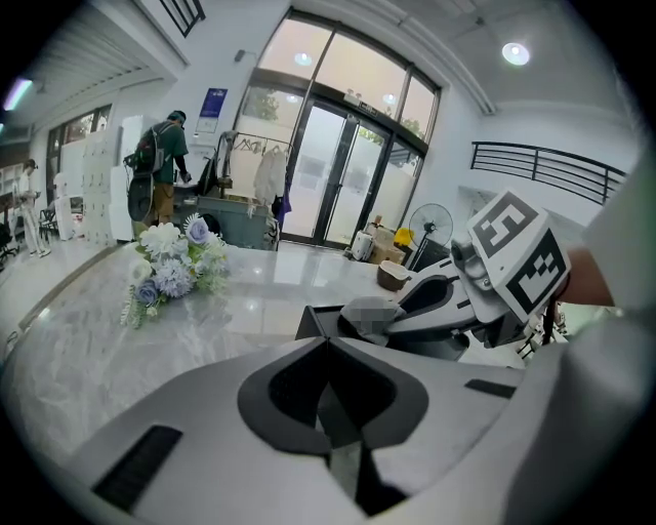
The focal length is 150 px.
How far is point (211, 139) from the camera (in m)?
1.47
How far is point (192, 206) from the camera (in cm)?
147.2
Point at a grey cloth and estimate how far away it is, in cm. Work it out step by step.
Pixel: (370, 316)
Edge pixels: (349, 303), (388, 325)
Span in pixels = √((388 - 349)² + (325 - 303)²) = 45 px
Physical span ≈ 5.3 cm
Distance from the camera = focal length × physical span / span in pixels = 150 × 5.3 / 45 = 17.7 cm
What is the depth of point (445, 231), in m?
2.37
